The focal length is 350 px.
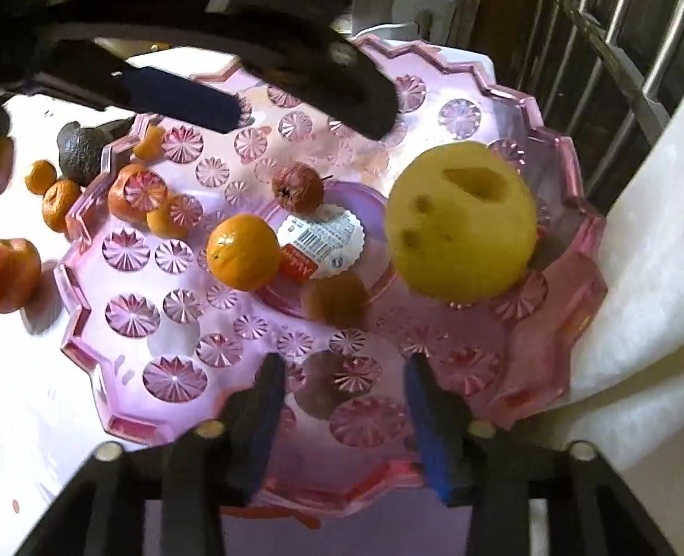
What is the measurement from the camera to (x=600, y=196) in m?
0.308

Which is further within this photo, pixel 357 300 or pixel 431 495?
pixel 357 300

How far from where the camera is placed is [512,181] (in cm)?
12.5

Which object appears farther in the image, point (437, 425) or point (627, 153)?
point (627, 153)

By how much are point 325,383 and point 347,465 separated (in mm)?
53

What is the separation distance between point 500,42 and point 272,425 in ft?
3.107

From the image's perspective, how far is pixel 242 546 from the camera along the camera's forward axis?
13.9 cm

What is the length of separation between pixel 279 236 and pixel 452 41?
760 mm

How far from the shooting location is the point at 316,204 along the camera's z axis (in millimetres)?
213

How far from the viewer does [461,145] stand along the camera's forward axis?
0.450 feet

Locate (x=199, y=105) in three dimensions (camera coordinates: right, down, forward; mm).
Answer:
(-62, -74, 130)

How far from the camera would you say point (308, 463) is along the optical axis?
0.103 m

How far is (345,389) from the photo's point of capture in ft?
0.477

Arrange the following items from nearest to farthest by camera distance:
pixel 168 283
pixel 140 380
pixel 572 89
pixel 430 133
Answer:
1. pixel 140 380
2. pixel 168 283
3. pixel 430 133
4. pixel 572 89

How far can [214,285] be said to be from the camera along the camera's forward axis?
0.194 meters

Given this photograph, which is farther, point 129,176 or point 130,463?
point 129,176

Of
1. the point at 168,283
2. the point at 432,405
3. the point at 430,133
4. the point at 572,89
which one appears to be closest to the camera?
the point at 432,405

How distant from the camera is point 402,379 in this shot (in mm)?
143

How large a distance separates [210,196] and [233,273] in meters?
0.079

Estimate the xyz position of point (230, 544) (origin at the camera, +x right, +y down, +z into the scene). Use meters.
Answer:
(-0.059, 0.140, 0.139)

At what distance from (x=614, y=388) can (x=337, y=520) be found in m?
0.141

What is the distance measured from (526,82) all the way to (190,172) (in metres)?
0.720

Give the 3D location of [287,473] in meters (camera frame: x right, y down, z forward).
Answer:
(-0.017, 0.062, 0.099)
